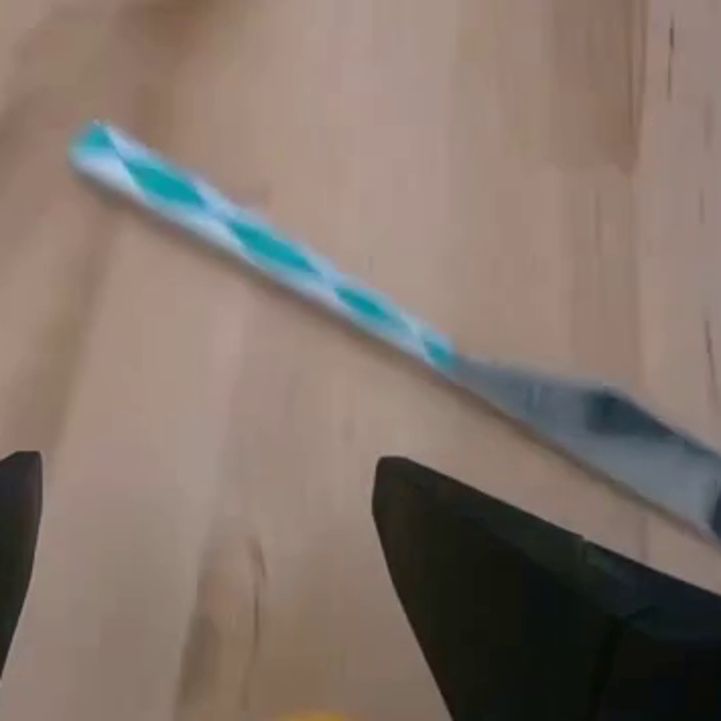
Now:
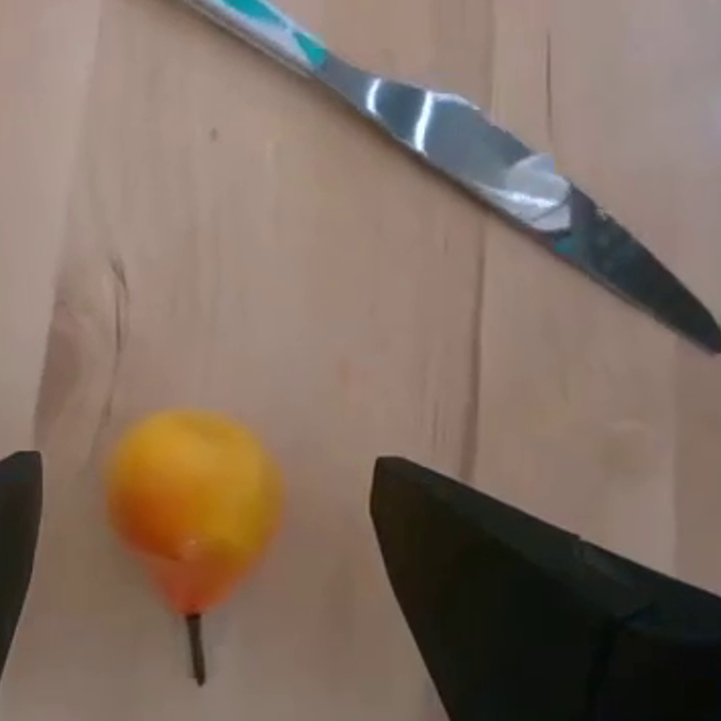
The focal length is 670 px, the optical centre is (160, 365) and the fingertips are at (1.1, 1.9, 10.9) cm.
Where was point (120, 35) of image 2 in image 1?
[265, 342]
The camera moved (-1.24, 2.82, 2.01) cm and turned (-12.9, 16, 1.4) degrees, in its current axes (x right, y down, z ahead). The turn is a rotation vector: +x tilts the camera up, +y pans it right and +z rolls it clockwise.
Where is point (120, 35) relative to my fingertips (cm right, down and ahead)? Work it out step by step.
Same point in image 1: (265, 342)
Lens distortion: small
Without the rotation = (265, 342) rotated by (12.9, -16, -1.4) degrees = (74, 186)
Shift in y = 186 - 35 = 151 px
Pixels from centre = 186 - 365 = -179 px
Depth = (focal length * move down - pixels from centre * move ahead) / shift = (670 * 2.82 - (-179) * 2.01) / 151 = (1889.4 - (-359.79)) / 151 = 2249.19 / 151 = 14.9 cm
Right of the camera = (x - centre x) * depth / focal length = (120 - 160) * 14.9 / 670 = -0.9 cm
Down from the camera = (y - centre y) * depth / focal length = (35 - 365) * 14.9 / 670 = -7.3 cm
From the fingertips = (right, down, depth) - fingertips = (-0.9, -7.3, 14.9) - (1.1, 1.9, 10.9) = (-2.0, -9.2, 4.0) cm
Between the fingers? no
